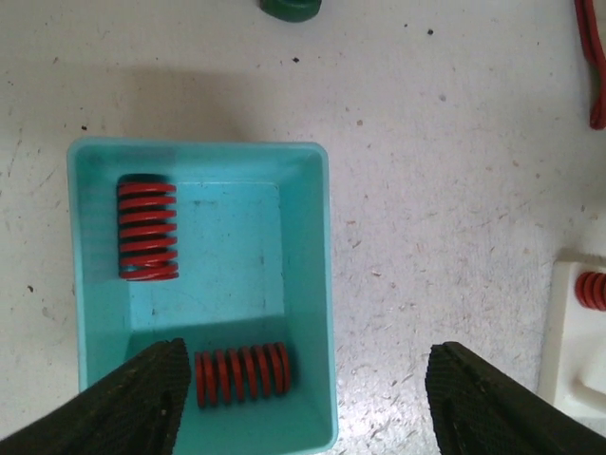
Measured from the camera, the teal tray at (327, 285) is 0.17 m away.
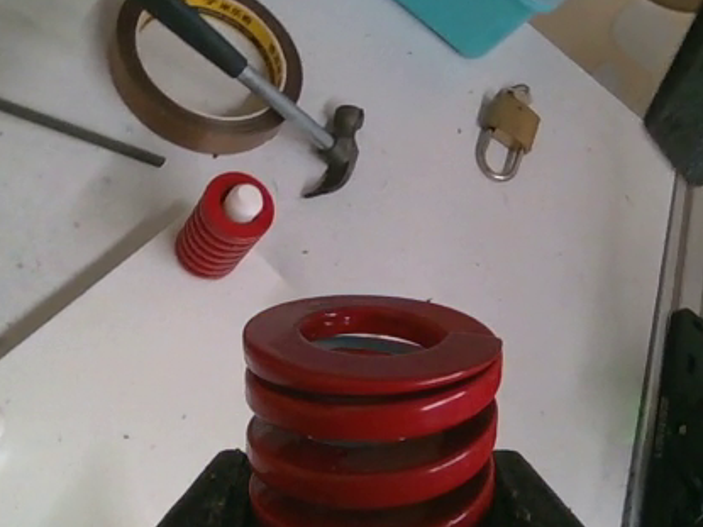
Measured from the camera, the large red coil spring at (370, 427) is 0.07 m away.
